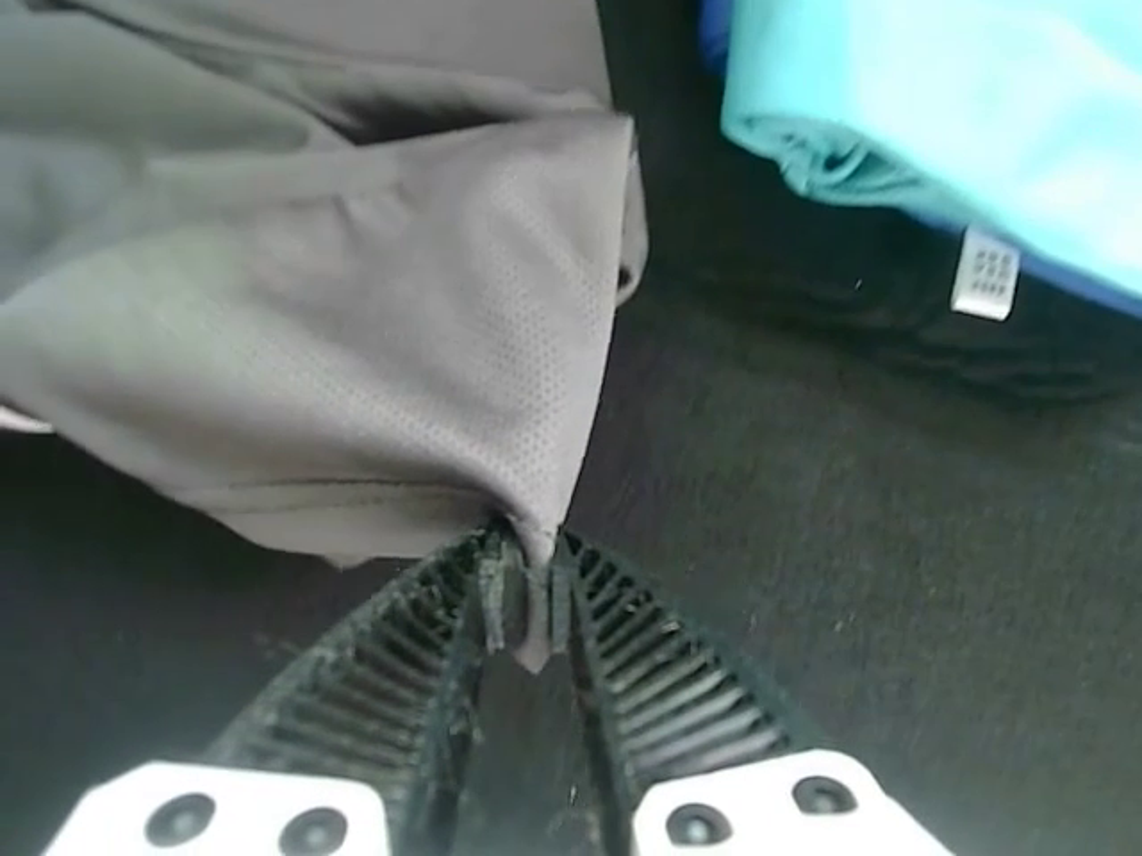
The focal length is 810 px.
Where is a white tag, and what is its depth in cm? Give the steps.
Position in the image: (985, 271)
Edge pixels: (956, 269), (1015, 282)
Size in the image = √((1015 − 956)² + (282 − 269)²) = 60 px
Physical size ≈ 1.4 cm
Depth = focal length × physical size ÷ size in the image = 810 × 1.4 ÷ 60 = 18.9 cm
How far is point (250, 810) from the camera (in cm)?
7.4
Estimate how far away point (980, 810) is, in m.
0.224
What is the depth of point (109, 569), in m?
0.198
